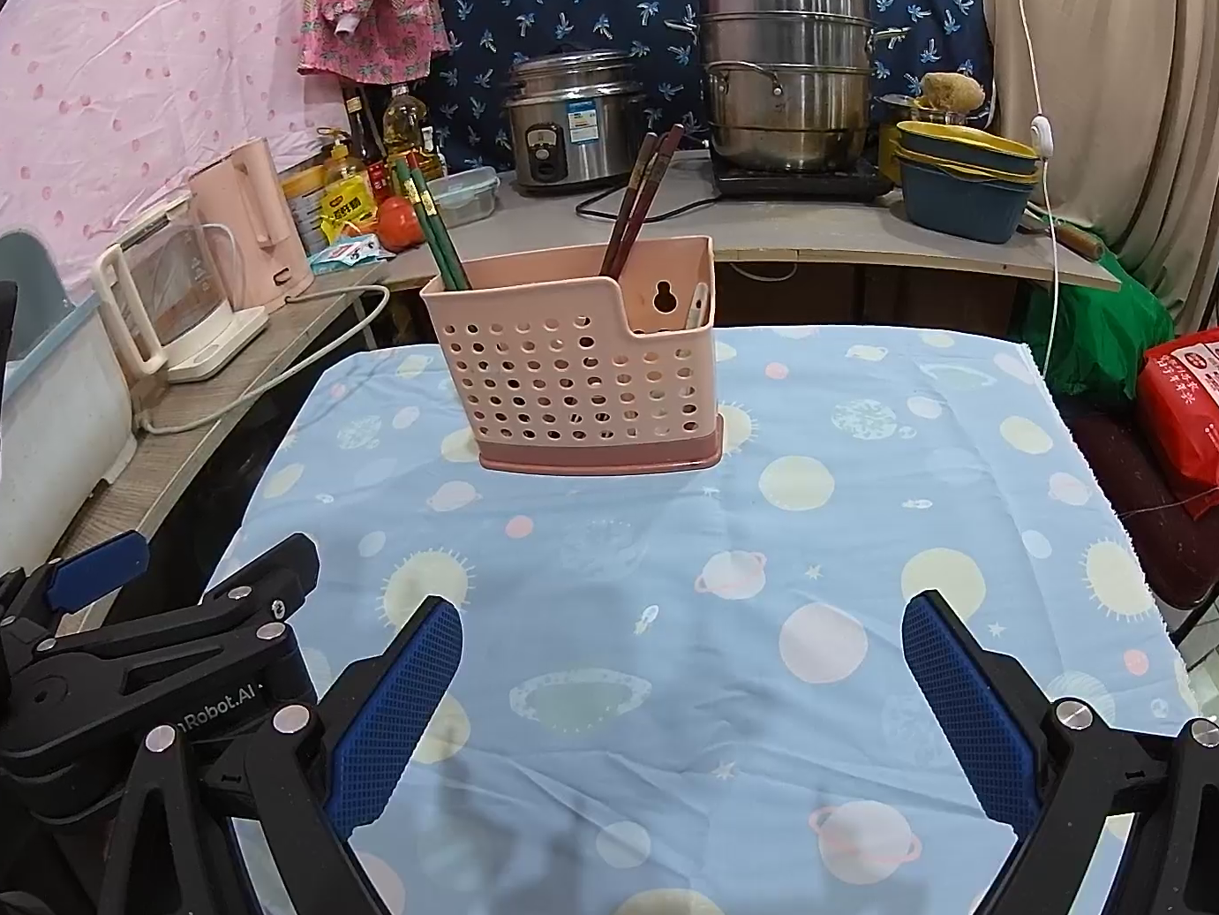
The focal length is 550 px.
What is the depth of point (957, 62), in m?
0.781
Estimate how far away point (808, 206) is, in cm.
76.2
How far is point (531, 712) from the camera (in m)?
0.252
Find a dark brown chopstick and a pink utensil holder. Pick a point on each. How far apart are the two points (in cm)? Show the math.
Dark brown chopstick: pixel (652, 140), depth: about 30.1 cm
Pink utensil holder: pixel (579, 372), depth: about 33.7 cm
Difference in the image plane: about 15.0 cm
Depth difference = 33.7 - 30.1 = 3.6 cm
Distance = sqrt(difference in the image plane^2 + depth difference^2) = sqrt(15.0^2 + 3.6^2) = 15.4 cm
